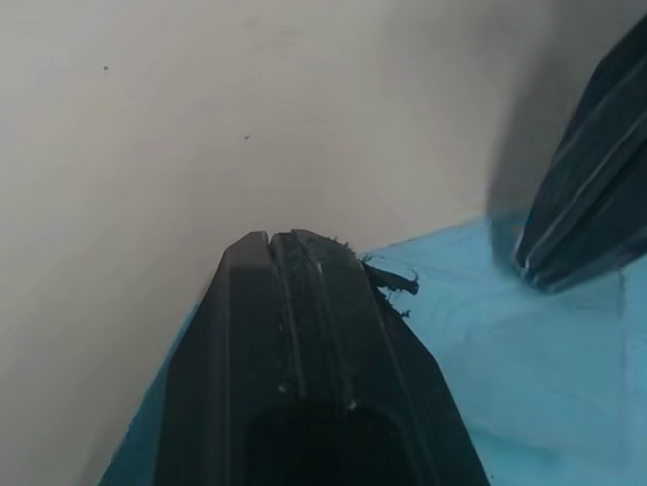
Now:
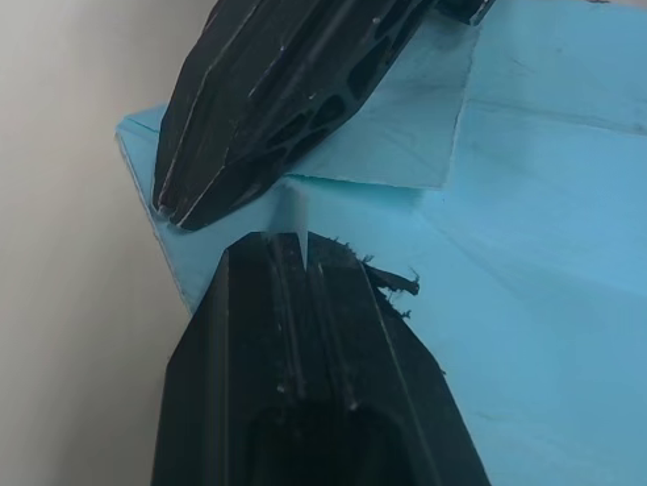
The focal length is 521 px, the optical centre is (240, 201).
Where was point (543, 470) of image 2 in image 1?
out of view
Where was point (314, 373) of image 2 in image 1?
on the gripper
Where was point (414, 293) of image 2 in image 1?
moved
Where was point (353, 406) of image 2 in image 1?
on the gripper
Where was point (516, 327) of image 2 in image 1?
out of view
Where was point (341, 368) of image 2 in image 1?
on the gripper
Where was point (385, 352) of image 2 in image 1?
on the gripper
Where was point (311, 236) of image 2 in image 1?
on the gripper
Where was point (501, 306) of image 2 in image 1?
out of view
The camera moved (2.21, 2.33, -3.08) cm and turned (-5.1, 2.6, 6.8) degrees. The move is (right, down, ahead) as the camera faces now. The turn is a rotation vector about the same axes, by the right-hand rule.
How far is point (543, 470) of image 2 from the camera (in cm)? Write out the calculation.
In image 1: out of view, so can't triangulate
Depth by eye ≈ 7.5 cm
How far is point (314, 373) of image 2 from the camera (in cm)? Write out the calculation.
In image 1: it moves with the camera, so can't triangulate
Depth by eye ≈ 6.0 cm
